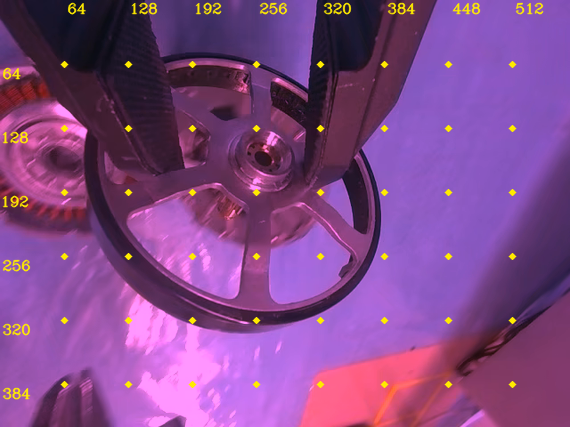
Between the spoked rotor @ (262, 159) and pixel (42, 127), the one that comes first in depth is the spoked rotor @ (262, 159).
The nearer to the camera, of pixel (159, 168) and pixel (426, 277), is pixel (159, 168).
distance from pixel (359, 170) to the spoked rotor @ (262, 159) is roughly 36 mm
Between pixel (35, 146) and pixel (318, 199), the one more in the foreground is pixel (318, 199).
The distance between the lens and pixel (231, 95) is 118 mm.
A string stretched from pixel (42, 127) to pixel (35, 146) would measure 11 mm.
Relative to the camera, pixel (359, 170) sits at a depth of 118 mm.
